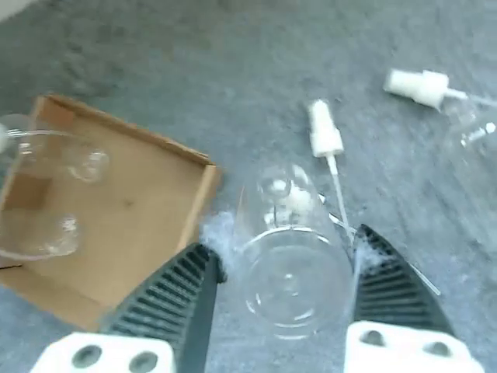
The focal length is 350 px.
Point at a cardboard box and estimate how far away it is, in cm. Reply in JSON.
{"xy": [138, 217], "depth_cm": 30.8}
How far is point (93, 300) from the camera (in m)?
0.307
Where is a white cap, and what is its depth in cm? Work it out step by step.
Location: (427, 87)
Opposite edges: (389, 74), (446, 93)
Size in pixels = √((446 - 389)² + (93 - 74)²) = 60 px
Physical size ≈ 4.3 cm
Depth = focal length × physical size / size in pixels = 350 × 4.3 / 60 = 25.1 cm
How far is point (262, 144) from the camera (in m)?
0.294
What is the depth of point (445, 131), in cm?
27.1
